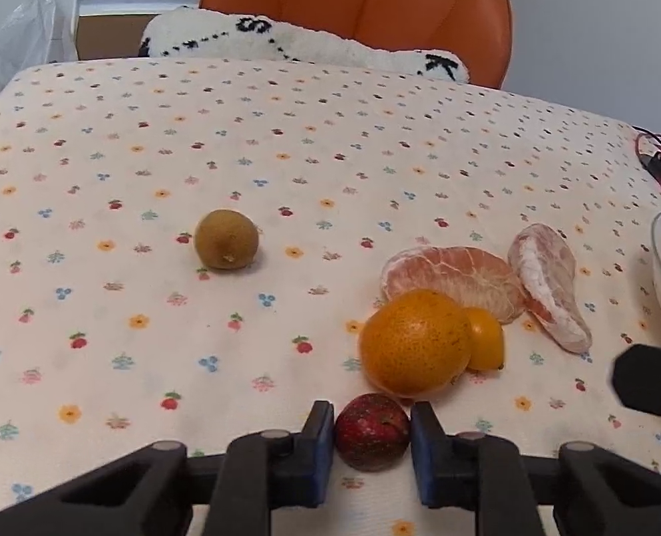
> How much distance lies between the surface at 307,331 and the surface at 290,185, point to point? Tell me briefly.
roughly 10.6 centimeters
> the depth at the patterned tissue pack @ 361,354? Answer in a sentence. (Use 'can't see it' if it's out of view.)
can't see it
> is there a big orange here
yep
> Estimate the camera's range to the small dark red fruit. Tell me briefly. (Use 'can't see it' if it's out of view.)
Somewhere near 13.8 centimeters.
> Point to the table. (Use 'can't see it' if it's out of view.)
48,265
